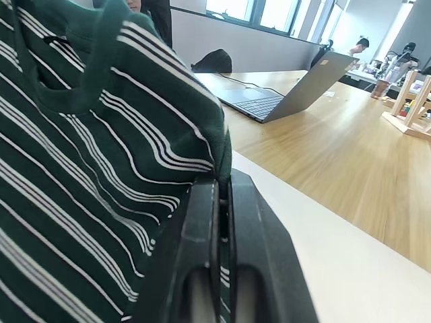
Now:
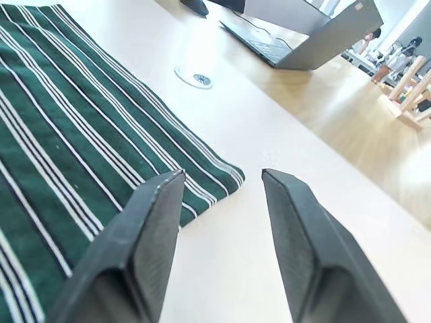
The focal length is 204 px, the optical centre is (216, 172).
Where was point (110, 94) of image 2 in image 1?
hidden
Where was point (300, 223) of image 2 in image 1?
on the gripper
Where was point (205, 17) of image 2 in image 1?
hidden
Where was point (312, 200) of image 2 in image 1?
on the gripper
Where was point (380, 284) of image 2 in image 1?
on the gripper
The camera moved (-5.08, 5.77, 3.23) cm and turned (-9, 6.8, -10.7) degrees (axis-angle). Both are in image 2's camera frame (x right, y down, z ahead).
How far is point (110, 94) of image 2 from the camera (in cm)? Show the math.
Same point in image 1: hidden, so can't triangulate
Depth by eye ≈ 20.6 cm
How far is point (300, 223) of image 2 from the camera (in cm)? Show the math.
Same point in image 1: it moves with the camera, so can't triangulate
Depth by eye ≈ 6.0 cm
